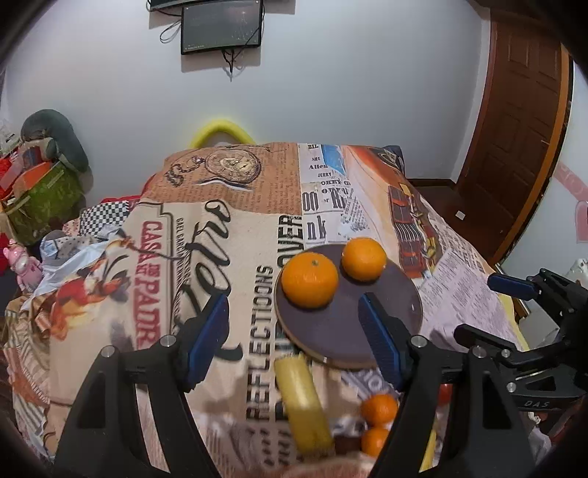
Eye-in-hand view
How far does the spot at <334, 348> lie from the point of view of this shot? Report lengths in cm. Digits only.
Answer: 22.2
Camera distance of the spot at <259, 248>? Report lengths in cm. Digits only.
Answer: 34.8
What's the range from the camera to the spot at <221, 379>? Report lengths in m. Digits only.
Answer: 0.196
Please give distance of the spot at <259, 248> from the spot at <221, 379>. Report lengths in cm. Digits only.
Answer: 20.4
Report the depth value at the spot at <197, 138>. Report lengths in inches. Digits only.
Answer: 41.9
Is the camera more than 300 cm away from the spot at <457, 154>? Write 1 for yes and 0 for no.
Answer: 0
